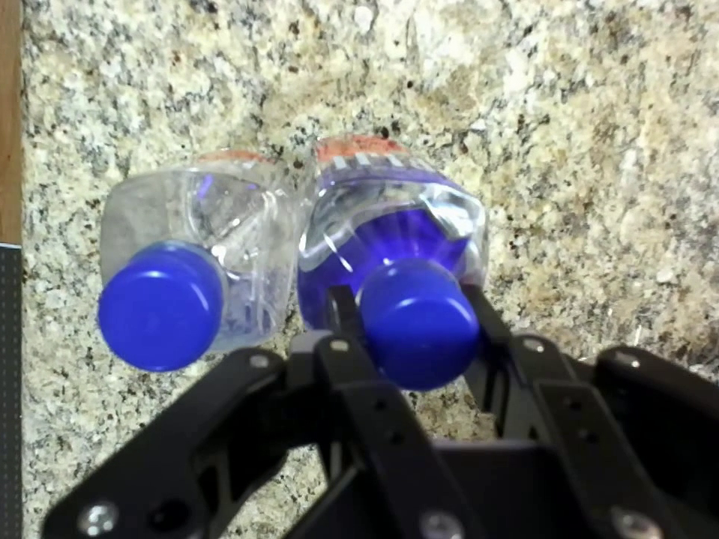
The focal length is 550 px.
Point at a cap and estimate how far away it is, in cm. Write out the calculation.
Location: (160, 302)
Edge pixels: (160, 242), (160, 370)
Apparent span = 370 − 242 = 128 px
Actual span ≈ 3.2 cm
Distance from the camera = focal length × actual span ÷ apparent span = 550 × 3.2 ÷ 128 = 13.8 cm
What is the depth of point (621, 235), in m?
0.319
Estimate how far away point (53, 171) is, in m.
0.303
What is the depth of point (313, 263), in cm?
17.5
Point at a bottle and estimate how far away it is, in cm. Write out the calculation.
Location: (393, 241)
Edge pixels: (298, 251), (484, 275)
Apparent span = √((484 − 298)² + (275 − 251)²) = 188 px
Actual span ≈ 6.0 cm
Distance from the camera = focal length × actual span ÷ apparent span = 550 × 6.0 ÷ 188 = 17.6 cm
